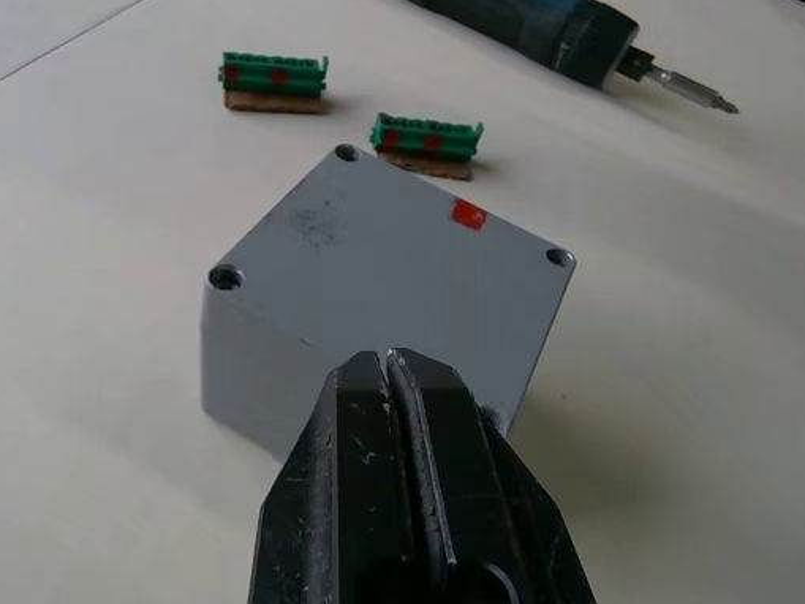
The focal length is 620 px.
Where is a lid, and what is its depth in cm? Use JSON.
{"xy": [393, 247], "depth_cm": 15.9}
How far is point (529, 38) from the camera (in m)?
0.335
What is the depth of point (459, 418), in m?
0.071
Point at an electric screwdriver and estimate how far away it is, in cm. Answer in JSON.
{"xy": [513, 8], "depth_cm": 33.2}
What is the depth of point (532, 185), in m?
0.277
